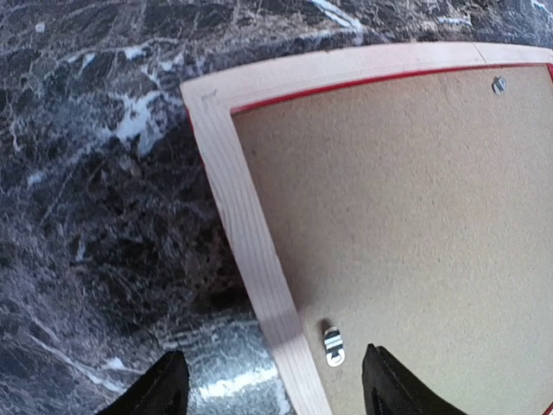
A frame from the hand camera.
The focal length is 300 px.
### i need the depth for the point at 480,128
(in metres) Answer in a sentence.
In this image, the depth of the point at 480,128 is roughly 0.150 m.

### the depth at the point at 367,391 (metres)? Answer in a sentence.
Along the camera's viewing axis, the point at 367,391 is 0.084 m out.

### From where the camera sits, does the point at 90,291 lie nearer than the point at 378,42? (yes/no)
Yes

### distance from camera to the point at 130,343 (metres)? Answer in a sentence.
The camera is separated from the point at 130,343 by 0.116 m.

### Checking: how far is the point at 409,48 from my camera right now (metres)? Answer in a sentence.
Along the camera's viewing axis, the point at 409,48 is 0.124 m out.

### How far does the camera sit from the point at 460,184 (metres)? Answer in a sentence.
Seen from the camera, the point at 460,184 lies at a depth of 0.144 m.

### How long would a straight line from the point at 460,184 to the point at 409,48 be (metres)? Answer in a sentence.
As the crow flies, the point at 460,184 to the point at 409,48 is 0.079 m.

